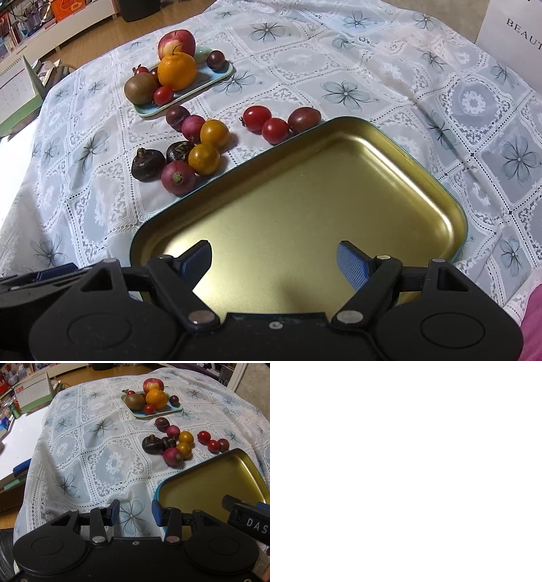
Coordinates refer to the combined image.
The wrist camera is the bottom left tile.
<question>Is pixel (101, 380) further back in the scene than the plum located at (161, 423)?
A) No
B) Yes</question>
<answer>B) Yes</answer>
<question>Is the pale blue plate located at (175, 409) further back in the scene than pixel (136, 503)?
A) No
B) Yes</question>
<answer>B) Yes</answer>
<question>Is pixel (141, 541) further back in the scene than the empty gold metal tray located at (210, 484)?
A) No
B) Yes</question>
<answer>A) No</answer>
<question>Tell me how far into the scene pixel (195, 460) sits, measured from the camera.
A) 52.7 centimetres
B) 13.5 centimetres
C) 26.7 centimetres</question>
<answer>C) 26.7 centimetres</answer>
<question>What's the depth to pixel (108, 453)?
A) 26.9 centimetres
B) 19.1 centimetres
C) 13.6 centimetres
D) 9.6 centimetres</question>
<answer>A) 26.9 centimetres</answer>
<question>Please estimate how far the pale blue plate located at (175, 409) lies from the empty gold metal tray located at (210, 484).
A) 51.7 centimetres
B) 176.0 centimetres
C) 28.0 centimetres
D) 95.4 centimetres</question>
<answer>C) 28.0 centimetres</answer>
